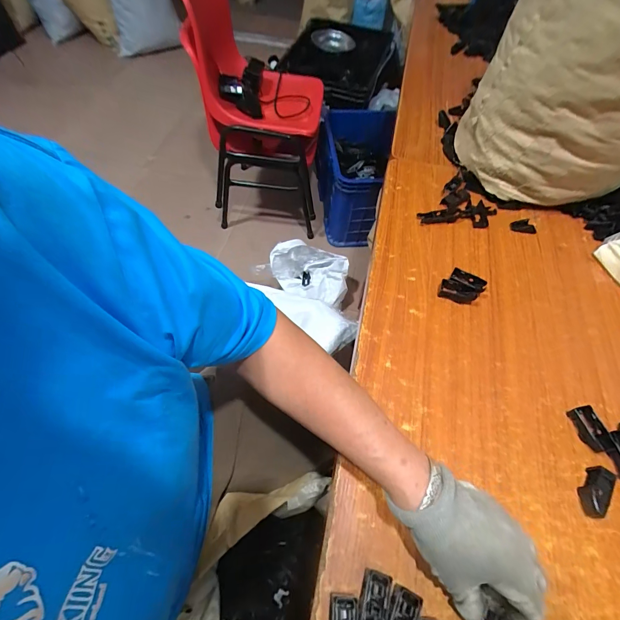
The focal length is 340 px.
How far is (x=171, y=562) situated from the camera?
0.29 metres

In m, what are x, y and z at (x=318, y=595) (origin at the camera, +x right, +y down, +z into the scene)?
(0.008, 0.260, 0.306)

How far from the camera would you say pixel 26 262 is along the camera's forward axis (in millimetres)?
152

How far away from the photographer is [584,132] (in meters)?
0.47

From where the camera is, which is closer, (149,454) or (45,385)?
(45,385)

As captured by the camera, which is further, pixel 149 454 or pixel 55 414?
pixel 149 454

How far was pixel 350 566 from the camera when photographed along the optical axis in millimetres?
319

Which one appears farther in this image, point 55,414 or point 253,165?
point 253,165

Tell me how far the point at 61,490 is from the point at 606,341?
0.63 meters

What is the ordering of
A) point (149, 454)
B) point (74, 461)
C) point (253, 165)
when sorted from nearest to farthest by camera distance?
point (74, 461) < point (149, 454) < point (253, 165)

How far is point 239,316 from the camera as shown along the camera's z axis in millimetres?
293

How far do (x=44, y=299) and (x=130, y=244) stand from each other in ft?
0.18

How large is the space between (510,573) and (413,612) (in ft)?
0.30

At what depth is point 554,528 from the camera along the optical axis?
1.131 ft

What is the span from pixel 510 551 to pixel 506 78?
60.8cm

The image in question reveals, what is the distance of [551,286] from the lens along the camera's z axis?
0.51m

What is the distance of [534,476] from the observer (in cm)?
37.0

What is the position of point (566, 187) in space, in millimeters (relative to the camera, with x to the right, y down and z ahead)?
(407, -195, 534)

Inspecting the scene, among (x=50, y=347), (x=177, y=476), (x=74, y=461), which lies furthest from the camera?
(x=177, y=476)

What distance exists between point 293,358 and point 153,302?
0.14m

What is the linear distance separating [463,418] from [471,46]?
1055 mm

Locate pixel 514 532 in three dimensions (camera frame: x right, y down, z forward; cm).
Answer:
(17.4, 18.9, 28.6)

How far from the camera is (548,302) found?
498mm
